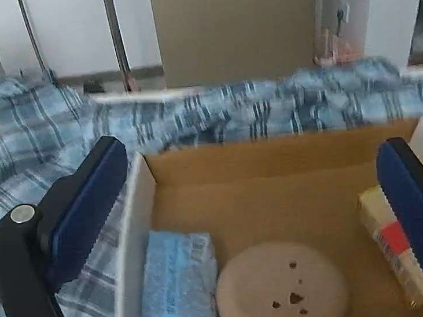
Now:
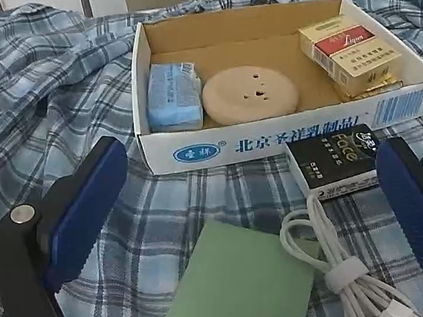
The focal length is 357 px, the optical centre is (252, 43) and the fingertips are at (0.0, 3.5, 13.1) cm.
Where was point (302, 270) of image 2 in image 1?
out of view
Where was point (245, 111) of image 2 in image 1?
out of view
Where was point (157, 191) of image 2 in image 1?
out of view
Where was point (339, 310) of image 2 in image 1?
out of view
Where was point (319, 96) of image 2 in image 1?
[375, 294]
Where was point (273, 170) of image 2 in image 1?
out of view
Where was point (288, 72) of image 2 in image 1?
[338, 256]
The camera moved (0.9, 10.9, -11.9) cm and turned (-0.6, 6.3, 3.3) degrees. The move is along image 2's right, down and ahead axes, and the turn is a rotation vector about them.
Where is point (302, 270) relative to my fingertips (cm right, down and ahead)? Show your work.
Match in image 1: out of view, so can't triangulate
Estimated depth: about 16.5 cm
Right of the camera: about 2.8 cm
Down from the camera: about 12.4 cm
Offset = (right, down, depth) - fingertips = (2.8, 12.4, 16.5) - (0.0, 3.5, 13.1) = (2.8, 8.9, 3.4) cm
Between the fingers? no
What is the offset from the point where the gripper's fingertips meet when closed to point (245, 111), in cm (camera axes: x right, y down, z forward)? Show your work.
Match in image 1: out of view, so can't triangulate
Estimated depth: about 27.5 cm
Right of the camera = (x - centre x) * depth / focal length = (245 - 252) * 27.5 / 357 = -0.5 cm
Down from the camera = (y - centre y) * depth / focal length = (111 - 43) * 27.5 / 357 = 5.2 cm
Offset = (right, down, depth) - fingertips = (-0.5, 5.2, 27.5) - (0.0, 3.5, 13.1) = (-0.5, 1.7, 14.4) cm
Between the fingers? no
